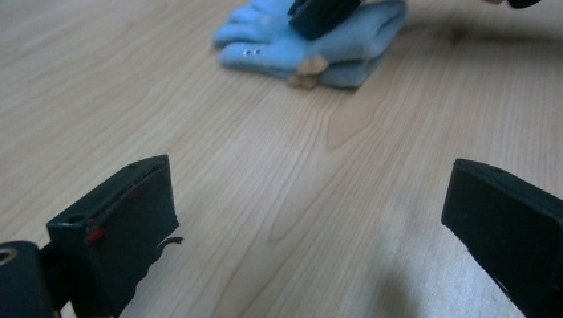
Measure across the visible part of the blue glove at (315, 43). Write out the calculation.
True size ≈ 12.7 cm
Opposite edges: (214, 42), (388, 44)
Size in pixels = √((388 - 214)² + (44 - 42)²) = 174 px
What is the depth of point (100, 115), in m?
0.182
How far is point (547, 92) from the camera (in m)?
0.171
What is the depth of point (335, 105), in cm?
17.4
